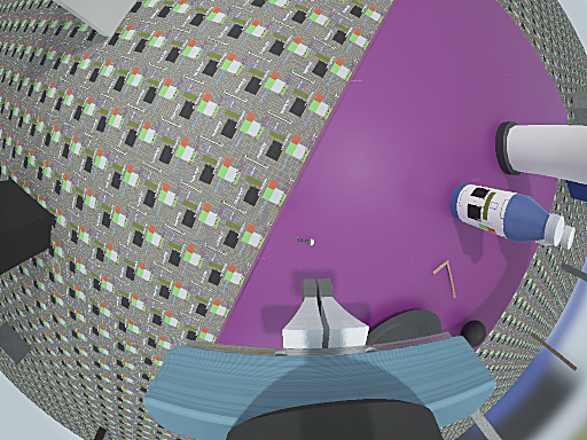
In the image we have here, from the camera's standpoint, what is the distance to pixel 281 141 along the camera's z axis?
0.804 m

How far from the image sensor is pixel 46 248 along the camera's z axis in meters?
0.726

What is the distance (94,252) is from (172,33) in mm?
1010

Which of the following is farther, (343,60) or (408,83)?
(343,60)

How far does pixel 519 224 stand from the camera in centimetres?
15.9

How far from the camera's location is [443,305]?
1.030 feet

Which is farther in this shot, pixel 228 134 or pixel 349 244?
pixel 228 134

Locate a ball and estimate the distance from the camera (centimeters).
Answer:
(474,332), 29.8 centimeters

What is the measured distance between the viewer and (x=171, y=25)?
2.065 ft

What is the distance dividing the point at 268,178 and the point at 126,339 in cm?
114.2

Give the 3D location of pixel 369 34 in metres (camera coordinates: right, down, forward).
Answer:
(0.316, -0.769, 0.727)

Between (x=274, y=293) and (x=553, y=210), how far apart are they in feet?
7.836

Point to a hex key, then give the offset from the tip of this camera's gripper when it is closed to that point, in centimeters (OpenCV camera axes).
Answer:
[449,275], offset (22.3, 4.1, 15.6)

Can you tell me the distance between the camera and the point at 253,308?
0.895 feet

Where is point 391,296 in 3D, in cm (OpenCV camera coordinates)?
(13.5, 10.5, 29.3)

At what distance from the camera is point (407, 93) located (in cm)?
23.1

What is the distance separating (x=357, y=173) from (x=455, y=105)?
184mm

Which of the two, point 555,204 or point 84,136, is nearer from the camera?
point 84,136

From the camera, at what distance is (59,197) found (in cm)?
72.1

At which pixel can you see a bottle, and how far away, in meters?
(506, 214), 0.176 meters
